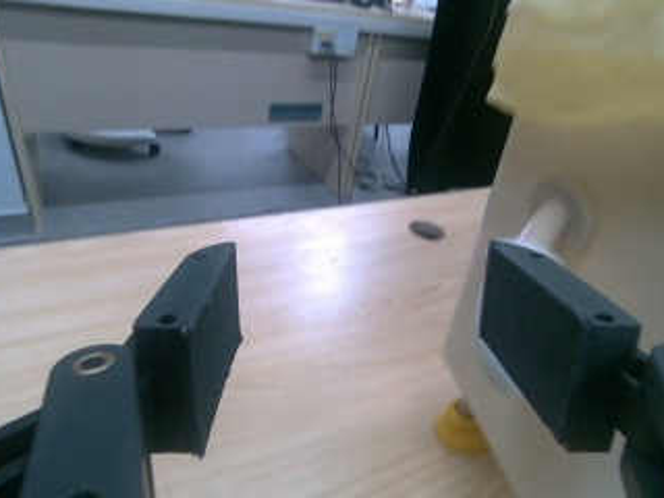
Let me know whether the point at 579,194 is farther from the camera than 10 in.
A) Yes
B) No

B) No

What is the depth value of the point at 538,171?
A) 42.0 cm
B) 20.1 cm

B) 20.1 cm

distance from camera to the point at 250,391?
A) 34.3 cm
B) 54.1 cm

A) 34.3 cm

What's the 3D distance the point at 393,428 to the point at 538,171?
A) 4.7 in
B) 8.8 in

B) 8.8 in

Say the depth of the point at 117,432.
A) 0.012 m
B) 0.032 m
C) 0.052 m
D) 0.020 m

C) 0.052 m

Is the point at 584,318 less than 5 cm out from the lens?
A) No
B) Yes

A) No

